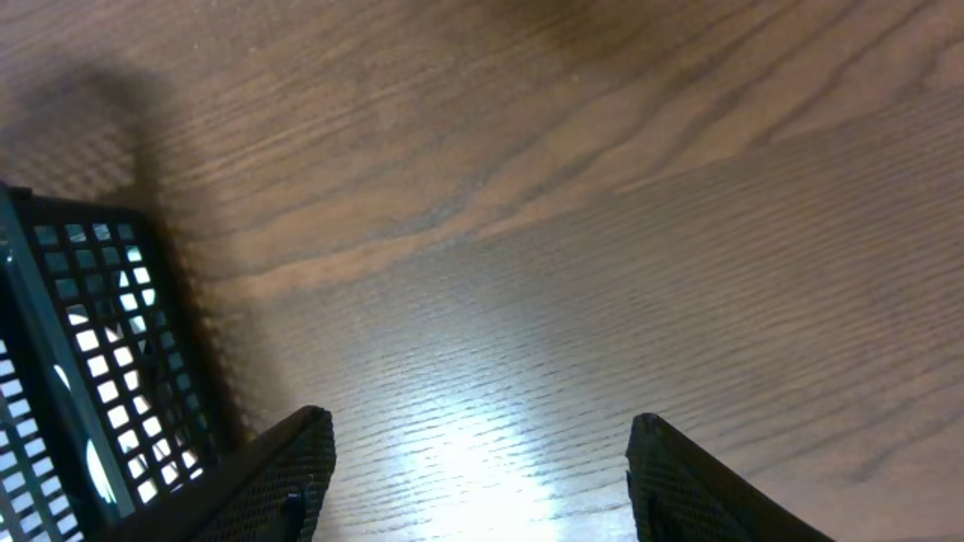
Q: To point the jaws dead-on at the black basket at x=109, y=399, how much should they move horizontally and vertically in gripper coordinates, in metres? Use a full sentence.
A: Aligning the claw with the black basket at x=109, y=399 in the gripper frame takes 0.167 m left and 0.073 m down.
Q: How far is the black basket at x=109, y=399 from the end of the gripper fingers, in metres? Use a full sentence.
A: The Euclidean distance from the gripper fingertips to the black basket at x=109, y=399 is 0.208 m.
